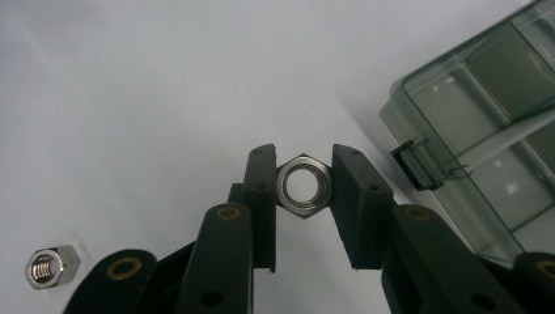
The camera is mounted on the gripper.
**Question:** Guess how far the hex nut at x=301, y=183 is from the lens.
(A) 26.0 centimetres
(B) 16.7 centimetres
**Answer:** B

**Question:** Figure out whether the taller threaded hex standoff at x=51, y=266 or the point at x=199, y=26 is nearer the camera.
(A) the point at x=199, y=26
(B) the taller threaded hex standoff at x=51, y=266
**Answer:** B

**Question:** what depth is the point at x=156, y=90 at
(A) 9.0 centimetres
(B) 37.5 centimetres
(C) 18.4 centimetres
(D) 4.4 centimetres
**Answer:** C

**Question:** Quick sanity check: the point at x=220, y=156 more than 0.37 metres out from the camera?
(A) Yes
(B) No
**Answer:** B

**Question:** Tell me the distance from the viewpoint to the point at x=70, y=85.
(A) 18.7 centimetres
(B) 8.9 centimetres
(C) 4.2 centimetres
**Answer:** A

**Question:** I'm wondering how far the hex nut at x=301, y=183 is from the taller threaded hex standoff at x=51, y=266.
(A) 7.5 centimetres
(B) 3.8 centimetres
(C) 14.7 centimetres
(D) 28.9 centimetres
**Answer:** C

